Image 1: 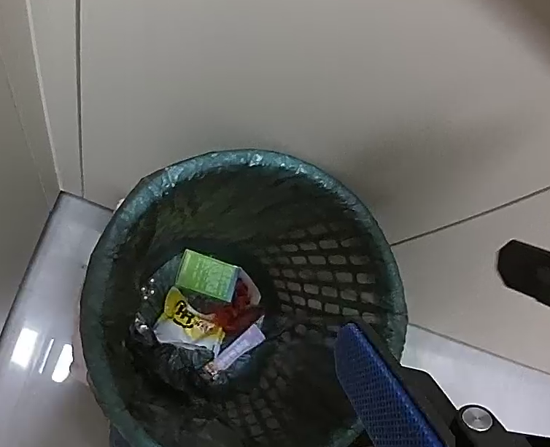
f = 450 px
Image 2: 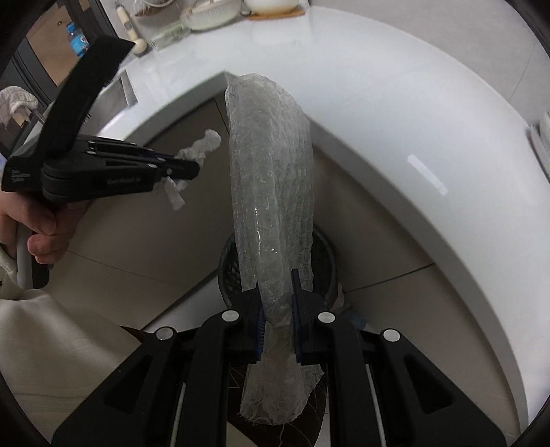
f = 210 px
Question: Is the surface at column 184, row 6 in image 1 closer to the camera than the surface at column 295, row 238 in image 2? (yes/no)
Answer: no

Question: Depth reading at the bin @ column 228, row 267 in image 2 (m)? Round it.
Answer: 0.51 meters

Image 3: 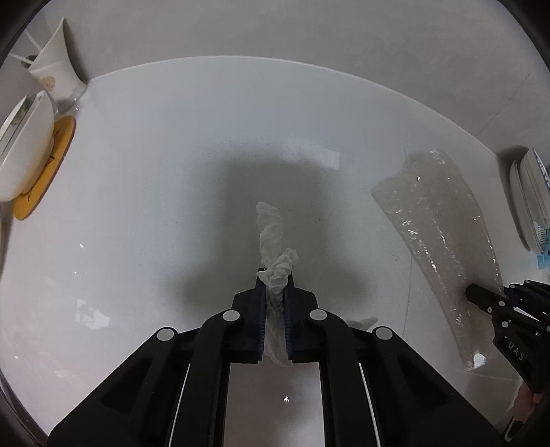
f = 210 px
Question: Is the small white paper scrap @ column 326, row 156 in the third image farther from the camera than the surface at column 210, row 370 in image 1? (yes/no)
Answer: no

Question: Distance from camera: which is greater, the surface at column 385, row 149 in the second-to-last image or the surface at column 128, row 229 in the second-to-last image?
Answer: the surface at column 128, row 229 in the second-to-last image

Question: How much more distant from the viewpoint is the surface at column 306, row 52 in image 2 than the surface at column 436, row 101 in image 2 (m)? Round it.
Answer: 0.07 meters

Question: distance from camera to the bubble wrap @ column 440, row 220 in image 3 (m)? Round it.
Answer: 0.16 meters

